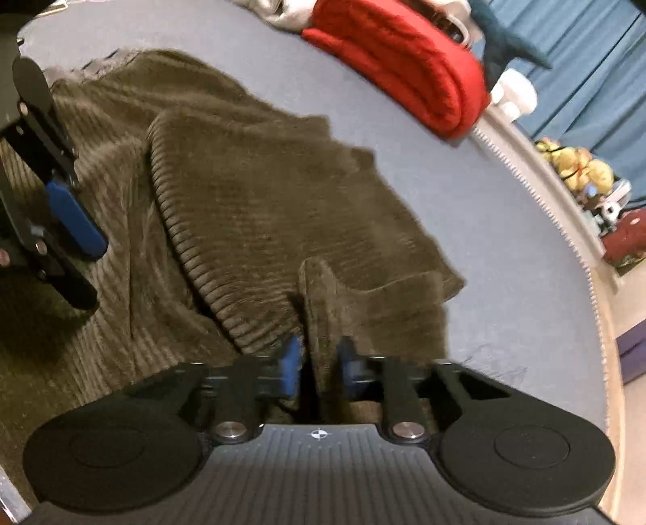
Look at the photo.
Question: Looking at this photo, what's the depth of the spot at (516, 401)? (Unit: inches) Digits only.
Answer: 2.4

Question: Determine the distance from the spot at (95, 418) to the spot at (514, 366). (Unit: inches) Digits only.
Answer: 18.0

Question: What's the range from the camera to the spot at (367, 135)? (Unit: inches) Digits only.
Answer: 20.2

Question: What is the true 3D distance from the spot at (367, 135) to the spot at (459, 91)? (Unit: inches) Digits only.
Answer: 14.4

